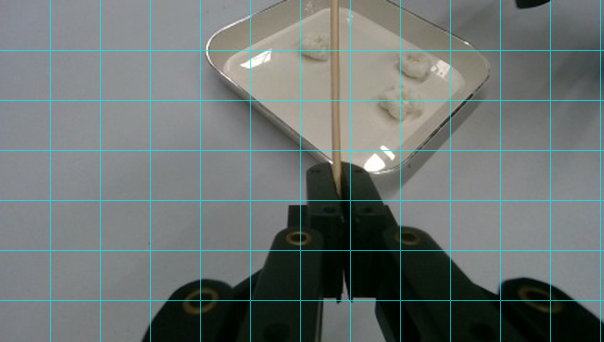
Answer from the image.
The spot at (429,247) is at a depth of 0.066 meters.
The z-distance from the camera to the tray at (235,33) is 0.214 meters.
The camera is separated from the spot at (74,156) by 0.168 meters.
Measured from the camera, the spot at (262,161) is 0.174 meters away.
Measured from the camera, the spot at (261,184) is 0.166 meters away.
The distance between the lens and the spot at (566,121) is 0.209 meters.
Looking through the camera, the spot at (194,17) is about 0.246 meters away.
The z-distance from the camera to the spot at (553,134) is 0.201 meters.
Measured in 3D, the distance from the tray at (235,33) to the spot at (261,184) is 0.116 meters.
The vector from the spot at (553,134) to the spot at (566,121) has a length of 0.019 meters.
